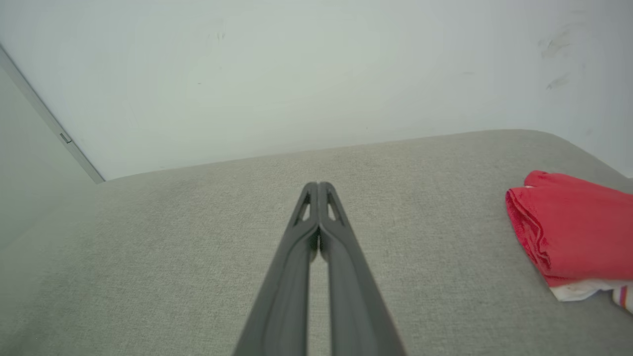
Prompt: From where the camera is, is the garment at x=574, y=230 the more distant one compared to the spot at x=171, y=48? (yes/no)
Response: No.

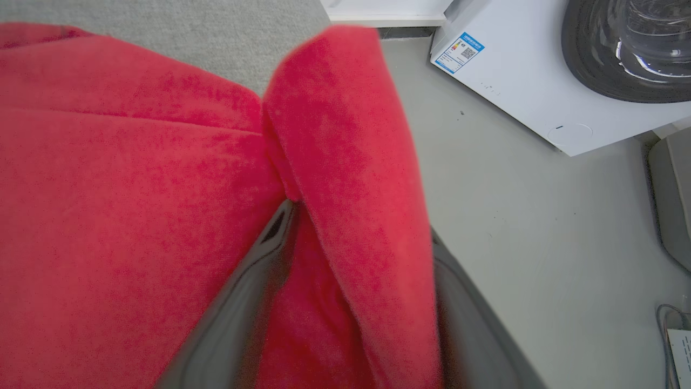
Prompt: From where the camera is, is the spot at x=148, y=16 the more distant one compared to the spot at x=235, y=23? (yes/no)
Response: No.

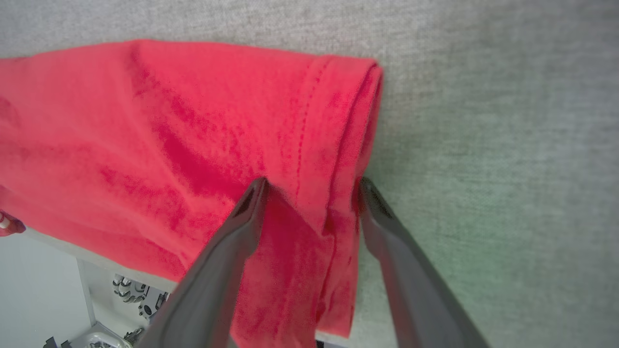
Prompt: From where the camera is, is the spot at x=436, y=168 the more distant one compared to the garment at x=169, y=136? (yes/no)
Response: No.

